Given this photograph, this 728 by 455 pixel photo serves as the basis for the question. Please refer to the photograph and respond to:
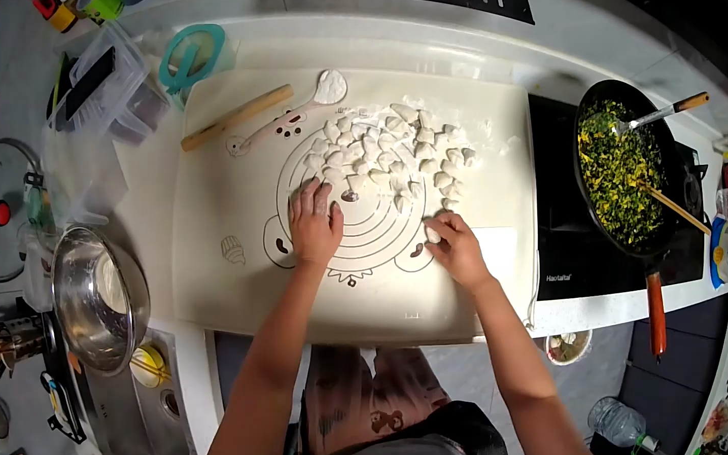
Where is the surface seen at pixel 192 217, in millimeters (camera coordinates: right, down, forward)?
(-331, -15, 534)

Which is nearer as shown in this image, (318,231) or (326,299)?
(318,231)

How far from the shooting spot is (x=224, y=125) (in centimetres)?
52.8

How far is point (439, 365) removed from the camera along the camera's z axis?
128.1 centimetres

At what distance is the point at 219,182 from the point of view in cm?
53.4

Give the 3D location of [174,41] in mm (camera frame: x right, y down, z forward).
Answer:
(-387, -356, 451)

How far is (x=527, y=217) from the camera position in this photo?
1.749ft

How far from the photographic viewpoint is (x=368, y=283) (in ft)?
1.745

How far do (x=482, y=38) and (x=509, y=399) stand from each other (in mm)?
634

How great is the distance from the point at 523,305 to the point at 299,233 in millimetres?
430

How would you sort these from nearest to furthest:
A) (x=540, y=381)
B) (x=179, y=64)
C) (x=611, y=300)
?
(x=540, y=381) < (x=179, y=64) < (x=611, y=300)

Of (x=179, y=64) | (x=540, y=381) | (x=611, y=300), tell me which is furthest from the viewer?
(x=611, y=300)

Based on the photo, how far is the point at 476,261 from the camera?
463 millimetres

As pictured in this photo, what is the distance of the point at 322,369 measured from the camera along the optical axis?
66.5cm

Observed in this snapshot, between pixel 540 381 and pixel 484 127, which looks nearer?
pixel 540 381

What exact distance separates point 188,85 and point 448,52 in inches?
20.32

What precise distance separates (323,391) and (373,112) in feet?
1.777

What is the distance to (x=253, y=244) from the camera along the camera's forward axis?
53.0 centimetres

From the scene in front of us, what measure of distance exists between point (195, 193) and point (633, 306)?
3.247 feet

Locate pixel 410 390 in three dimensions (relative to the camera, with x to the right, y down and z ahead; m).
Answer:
(0.082, 0.318, 0.546)

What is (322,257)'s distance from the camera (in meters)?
0.493

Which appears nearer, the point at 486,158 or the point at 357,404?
the point at 357,404

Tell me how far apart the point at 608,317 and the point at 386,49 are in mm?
767
